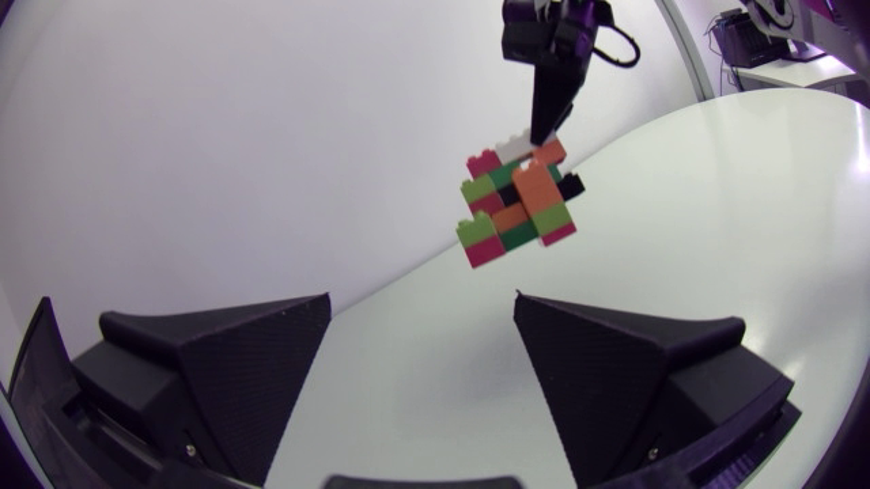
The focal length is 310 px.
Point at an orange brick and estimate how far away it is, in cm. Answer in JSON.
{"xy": [533, 181], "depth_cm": 24.9}
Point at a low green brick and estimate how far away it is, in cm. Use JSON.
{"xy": [553, 218], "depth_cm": 24.1}
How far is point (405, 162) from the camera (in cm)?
71.7
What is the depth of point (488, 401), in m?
0.278
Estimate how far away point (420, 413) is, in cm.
30.8
